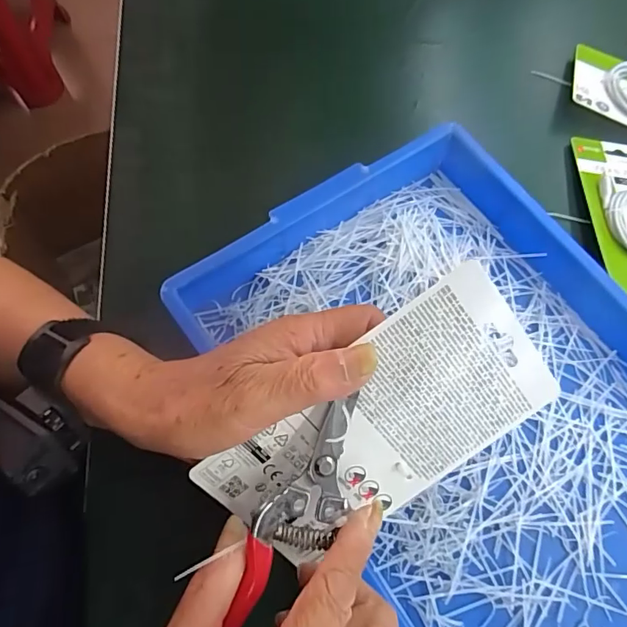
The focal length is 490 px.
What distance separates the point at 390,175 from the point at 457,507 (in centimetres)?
26.0

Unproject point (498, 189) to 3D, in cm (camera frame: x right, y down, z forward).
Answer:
(15.7, -10.5, 40.9)

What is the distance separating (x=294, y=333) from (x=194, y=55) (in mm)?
374

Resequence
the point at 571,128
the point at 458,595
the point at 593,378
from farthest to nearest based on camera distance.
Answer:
the point at 571,128 > the point at 593,378 > the point at 458,595

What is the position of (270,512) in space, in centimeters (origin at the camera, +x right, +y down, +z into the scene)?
(-2.0, 9.5, 24.0)

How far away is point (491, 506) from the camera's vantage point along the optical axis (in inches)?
13.38

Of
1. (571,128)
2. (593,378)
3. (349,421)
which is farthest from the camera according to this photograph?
(571,128)

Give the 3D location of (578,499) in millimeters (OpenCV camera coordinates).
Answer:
(186, 130, 342)

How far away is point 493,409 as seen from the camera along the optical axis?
0.264 m

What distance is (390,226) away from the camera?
411mm

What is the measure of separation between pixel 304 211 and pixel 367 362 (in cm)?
18.1

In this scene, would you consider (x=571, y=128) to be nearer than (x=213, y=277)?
No

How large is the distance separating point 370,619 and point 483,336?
14.2cm

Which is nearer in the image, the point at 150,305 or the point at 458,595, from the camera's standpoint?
the point at 458,595

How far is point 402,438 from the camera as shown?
0.871 feet

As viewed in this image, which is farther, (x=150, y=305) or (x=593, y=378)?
(x=150, y=305)

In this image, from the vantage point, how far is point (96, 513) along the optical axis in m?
0.344

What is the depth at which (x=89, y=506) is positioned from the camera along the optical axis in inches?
13.56

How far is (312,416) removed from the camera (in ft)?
0.834

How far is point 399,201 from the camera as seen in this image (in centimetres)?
42.4

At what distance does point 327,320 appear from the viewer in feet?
0.829

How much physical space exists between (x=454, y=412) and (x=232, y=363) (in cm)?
12.0

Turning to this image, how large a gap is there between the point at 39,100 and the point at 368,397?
1.597 m
